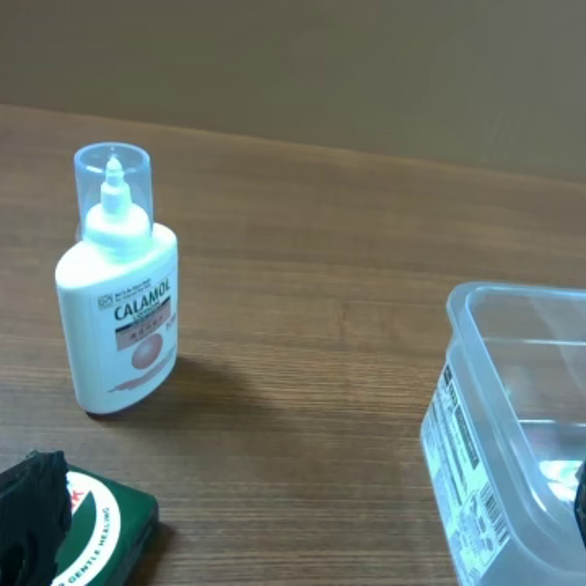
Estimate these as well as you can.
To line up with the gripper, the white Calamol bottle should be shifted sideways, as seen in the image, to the right.
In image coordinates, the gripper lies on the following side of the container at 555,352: left.
